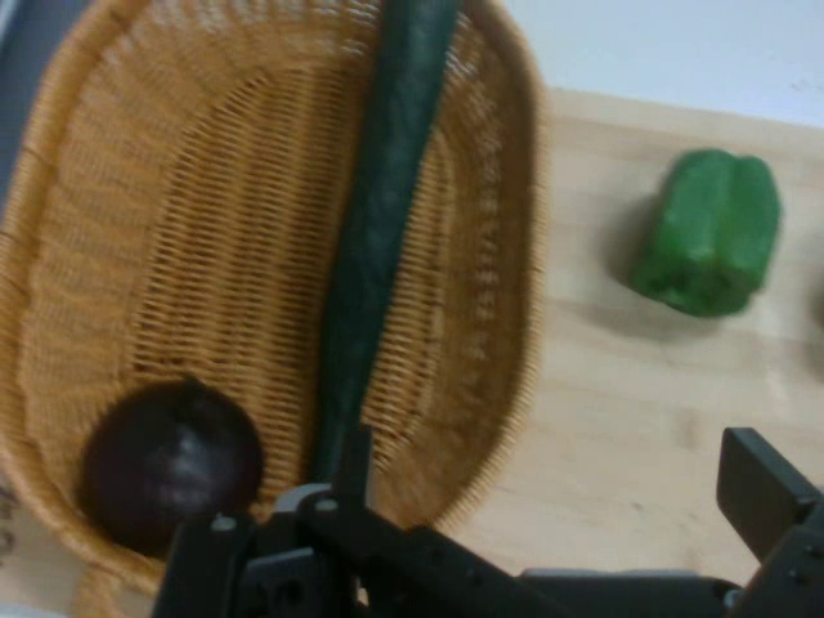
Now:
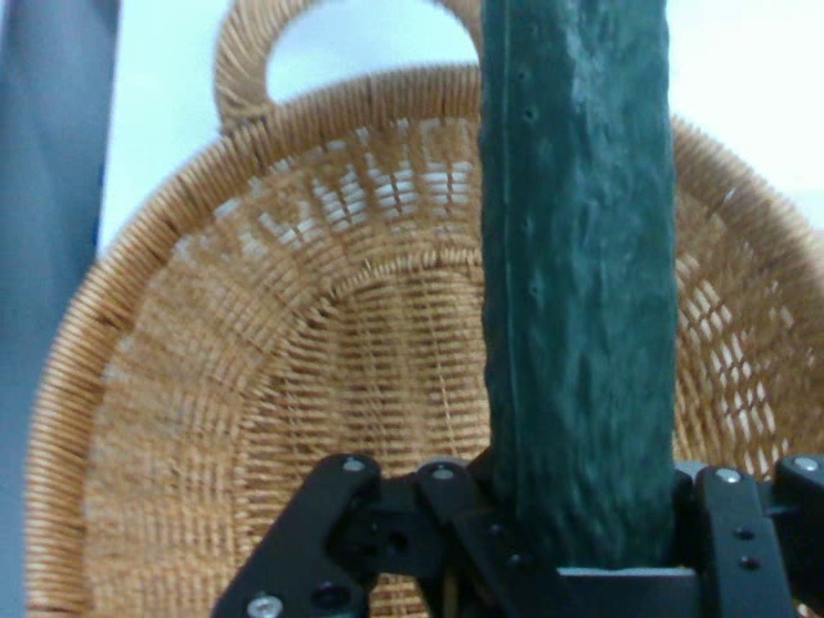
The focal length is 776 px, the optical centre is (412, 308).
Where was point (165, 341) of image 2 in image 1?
[147, 52]
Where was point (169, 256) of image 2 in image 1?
out of view
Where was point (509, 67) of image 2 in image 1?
out of view
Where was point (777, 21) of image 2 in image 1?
out of view
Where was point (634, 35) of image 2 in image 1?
out of view
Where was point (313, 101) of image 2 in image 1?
out of view
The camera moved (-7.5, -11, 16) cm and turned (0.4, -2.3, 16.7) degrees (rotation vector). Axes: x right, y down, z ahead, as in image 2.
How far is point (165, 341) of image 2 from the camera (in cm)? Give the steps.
In image 1: (147, 52)
Lens distortion: small
Without the rotation = (147, 52) rotated by (-0.4, 2.3, -16.7) degrees = (121, 143)
Disparity in y = 143 - 341 = -198 px
Pixels from centre = 143 - 308 = -165 px
Depth = (focal length × move down - pixels from centre × move ahead) / disparity = (776 × (-11) - (-165) × 16) / (-198) = (-8536 - (-2640)) / (-198) = -5896 / (-198) = 29.8 cm
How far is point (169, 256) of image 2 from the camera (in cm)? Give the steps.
In image 1: out of view, so can't triangulate
Depth by eye ≈ 28.9 cm
